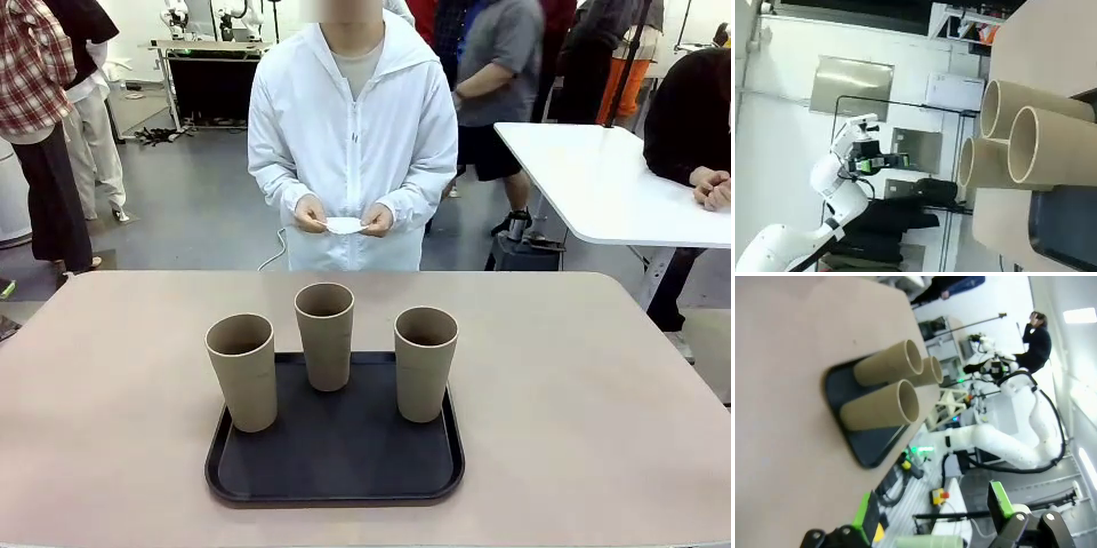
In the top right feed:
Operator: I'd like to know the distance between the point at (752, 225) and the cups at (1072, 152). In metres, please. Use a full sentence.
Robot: The distance of the point at (752, 225) from the cups at (1072, 152) is about 4.304 metres.
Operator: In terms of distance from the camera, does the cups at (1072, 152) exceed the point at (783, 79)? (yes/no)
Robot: No.
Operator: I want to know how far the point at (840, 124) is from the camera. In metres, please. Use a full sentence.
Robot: The point at (840, 124) is at a depth of 4.492 metres.
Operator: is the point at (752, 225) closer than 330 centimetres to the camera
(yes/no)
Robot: No.
